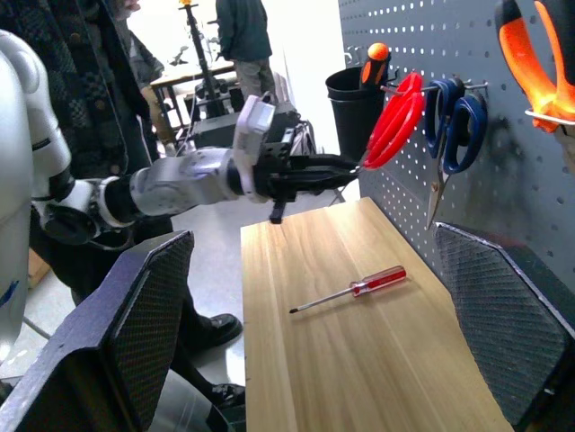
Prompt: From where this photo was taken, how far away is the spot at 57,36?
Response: 69.4 cm

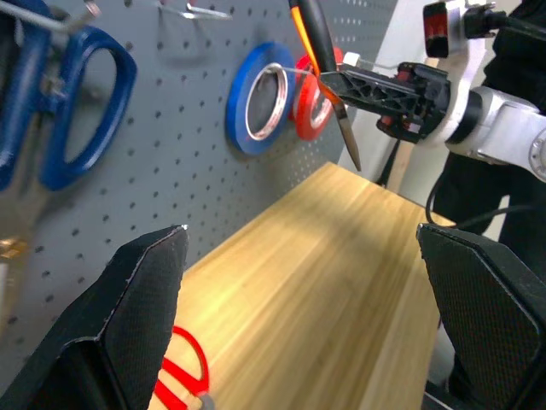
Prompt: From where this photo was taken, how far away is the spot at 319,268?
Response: 44.9 cm

